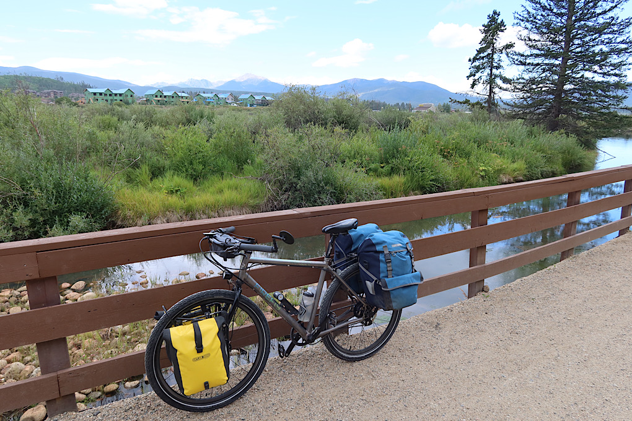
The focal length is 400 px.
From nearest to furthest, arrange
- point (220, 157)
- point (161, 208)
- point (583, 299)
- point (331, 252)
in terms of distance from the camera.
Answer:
point (331, 252) → point (583, 299) → point (161, 208) → point (220, 157)

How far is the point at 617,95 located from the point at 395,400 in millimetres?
29441

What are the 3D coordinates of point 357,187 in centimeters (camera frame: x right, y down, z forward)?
(107, -61, 1036)

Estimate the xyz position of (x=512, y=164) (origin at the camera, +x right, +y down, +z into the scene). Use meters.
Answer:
(7.66, -1.80, 15.52)

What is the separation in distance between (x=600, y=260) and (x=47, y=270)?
630 centimetres

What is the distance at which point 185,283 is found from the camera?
2.69m

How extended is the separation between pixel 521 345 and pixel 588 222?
932 cm

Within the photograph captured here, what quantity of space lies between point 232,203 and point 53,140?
4507mm

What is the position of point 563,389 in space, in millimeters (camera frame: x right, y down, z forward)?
(1686, 1222, 2707)

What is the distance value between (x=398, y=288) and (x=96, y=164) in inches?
410

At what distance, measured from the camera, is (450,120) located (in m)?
23.9

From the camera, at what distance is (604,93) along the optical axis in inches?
971

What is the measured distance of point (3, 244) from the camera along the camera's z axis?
2.22 m

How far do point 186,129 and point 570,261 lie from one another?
11404 millimetres

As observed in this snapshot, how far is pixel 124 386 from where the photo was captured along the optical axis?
3.75 m

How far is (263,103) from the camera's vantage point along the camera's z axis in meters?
29.2

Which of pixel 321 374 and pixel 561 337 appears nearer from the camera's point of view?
pixel 321 374

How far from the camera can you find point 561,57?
81.4ft

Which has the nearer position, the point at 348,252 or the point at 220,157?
the point at 348,252

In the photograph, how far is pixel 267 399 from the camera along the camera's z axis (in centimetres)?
261

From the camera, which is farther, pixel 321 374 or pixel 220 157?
pixel 220 157

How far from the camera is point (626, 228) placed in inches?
264

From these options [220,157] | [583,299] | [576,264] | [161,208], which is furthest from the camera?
[220,157]
